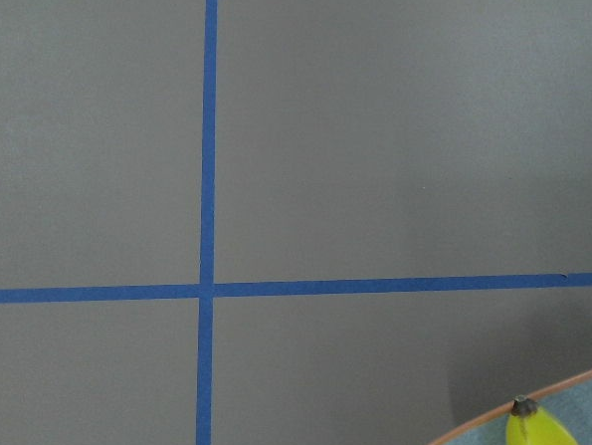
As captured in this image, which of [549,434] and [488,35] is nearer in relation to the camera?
[549,434]

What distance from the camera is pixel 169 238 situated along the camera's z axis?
347 millimetres

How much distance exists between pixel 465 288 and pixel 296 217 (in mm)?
137

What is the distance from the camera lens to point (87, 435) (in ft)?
1.018

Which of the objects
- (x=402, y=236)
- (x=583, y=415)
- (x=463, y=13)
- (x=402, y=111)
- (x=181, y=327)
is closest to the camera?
(x=583, y=415)

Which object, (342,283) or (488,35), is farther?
(488,35)

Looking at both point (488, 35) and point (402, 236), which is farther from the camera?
point (488, 35)

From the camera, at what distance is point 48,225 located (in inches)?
13.64

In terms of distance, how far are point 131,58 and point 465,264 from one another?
1.033 ft

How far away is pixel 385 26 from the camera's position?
401 mm

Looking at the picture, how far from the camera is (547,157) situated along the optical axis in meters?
0.373

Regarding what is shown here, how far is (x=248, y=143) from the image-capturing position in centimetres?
36.9

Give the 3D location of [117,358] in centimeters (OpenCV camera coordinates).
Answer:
(-12.5, 9.6, 32.4)

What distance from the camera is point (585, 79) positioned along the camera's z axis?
393mm

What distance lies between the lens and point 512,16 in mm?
408

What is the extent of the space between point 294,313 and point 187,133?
0.539 ft

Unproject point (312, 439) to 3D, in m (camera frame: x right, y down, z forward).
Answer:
(0.012, 0.149, 0.314)

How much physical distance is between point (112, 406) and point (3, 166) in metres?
0.202

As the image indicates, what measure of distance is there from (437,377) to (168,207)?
0.234 meters

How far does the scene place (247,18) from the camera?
0.399m

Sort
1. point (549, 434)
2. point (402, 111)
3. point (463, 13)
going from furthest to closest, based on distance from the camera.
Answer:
point (463, 13) → point (402, 111) → point (549, 434)

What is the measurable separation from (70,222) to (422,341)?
276 mm

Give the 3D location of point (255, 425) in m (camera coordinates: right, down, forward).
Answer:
(-0.028, 0.139, 0.315)
